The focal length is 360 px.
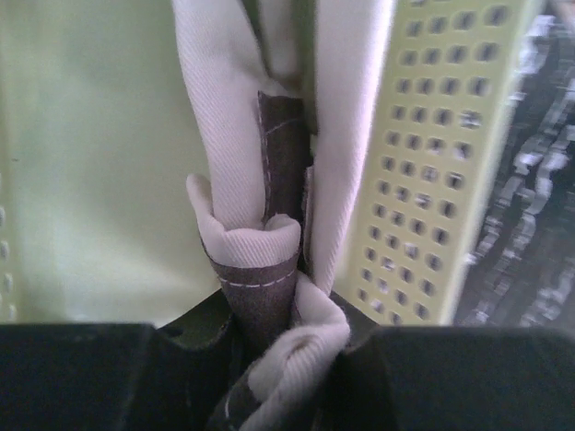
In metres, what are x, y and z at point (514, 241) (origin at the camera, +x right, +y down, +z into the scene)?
(0.216, 0.025, 0.344)

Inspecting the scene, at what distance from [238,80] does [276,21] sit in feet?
0.099

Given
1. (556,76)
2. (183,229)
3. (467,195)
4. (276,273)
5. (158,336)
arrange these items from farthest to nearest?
(556,76) > (183,229) > (467,195) > (276,273) > (158,336)

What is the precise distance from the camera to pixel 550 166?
0.331 metres

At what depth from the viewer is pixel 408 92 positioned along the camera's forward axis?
19.2cm

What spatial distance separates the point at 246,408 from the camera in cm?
6.1

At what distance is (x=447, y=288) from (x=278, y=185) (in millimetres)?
125

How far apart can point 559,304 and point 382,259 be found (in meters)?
0.347

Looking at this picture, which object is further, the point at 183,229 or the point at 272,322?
the point at 183,229

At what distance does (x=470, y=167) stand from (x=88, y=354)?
0.175m

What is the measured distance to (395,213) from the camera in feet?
0.674

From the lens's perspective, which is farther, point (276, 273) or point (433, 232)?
point (433, 232)

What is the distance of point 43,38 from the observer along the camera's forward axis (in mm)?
146

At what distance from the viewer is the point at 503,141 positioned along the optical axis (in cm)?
29.2

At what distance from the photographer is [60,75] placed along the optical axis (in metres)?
0.152

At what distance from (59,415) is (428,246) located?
185 mm

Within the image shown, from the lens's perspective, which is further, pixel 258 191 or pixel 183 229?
pixel 183 229

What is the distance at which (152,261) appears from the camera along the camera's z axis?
19.2 cm

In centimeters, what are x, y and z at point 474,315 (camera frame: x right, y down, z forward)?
(18.3, 9.8, 35.3)

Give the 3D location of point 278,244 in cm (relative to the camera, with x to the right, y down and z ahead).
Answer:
(-0.2, 0.7, 8.5)

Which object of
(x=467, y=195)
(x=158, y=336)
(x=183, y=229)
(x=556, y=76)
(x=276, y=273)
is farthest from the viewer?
(x=556, y=76)

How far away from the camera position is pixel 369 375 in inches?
1.23

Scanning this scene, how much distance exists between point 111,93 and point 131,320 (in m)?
0.119
